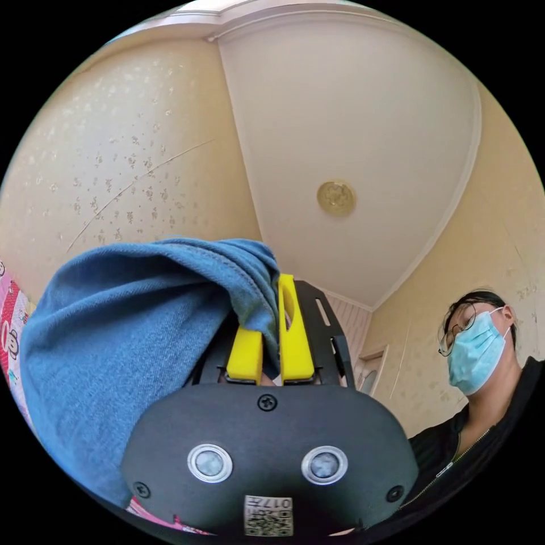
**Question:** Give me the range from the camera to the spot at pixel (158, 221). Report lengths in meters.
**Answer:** 1.139

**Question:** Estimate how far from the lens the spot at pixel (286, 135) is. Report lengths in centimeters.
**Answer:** 138.5

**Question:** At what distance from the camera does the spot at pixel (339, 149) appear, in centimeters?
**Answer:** 130.6

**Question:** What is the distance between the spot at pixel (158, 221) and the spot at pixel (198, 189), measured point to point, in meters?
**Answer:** 0.558

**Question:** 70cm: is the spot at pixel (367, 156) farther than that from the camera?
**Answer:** yes

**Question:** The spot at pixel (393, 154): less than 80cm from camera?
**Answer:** no

